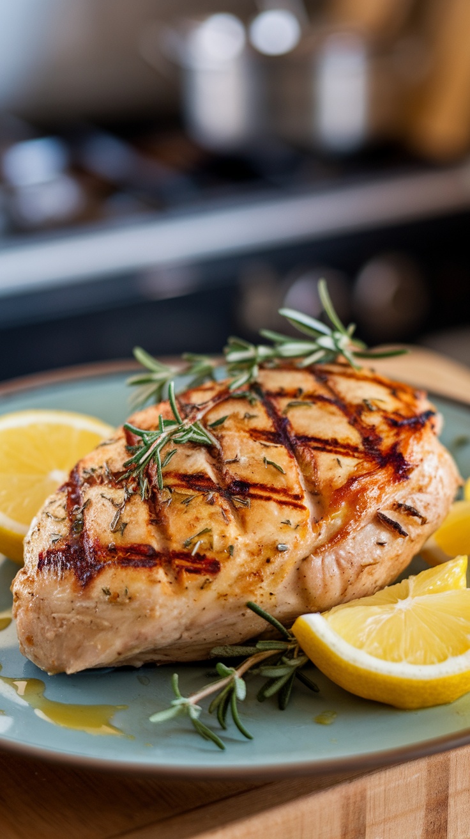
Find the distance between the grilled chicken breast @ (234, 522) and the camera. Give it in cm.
46 cm
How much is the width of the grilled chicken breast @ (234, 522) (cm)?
8 cm
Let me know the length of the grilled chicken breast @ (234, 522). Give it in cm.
16 cm
